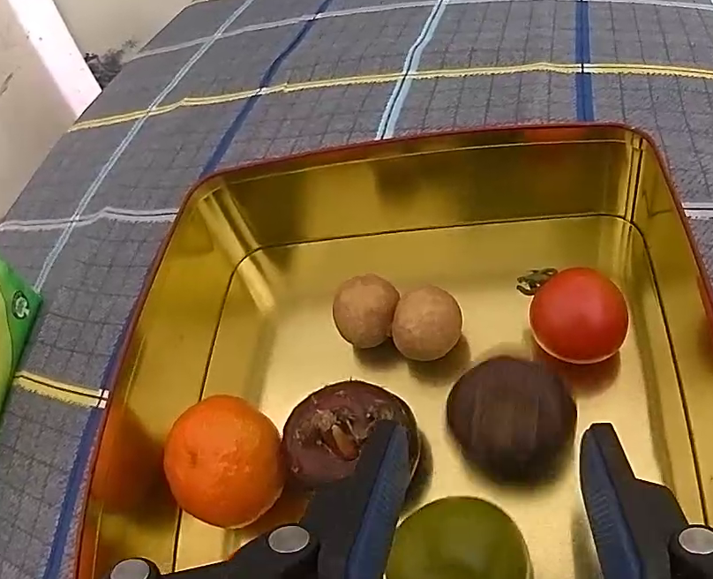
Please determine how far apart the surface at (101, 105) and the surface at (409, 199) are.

0.351 m

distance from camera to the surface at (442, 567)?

0.117 m

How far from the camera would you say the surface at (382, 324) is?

0.185 m

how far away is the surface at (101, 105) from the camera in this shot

0.422 m

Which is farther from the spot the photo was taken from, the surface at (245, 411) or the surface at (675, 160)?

The surface at (675, 160)

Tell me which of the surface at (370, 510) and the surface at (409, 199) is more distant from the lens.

The surface at (409, 199)

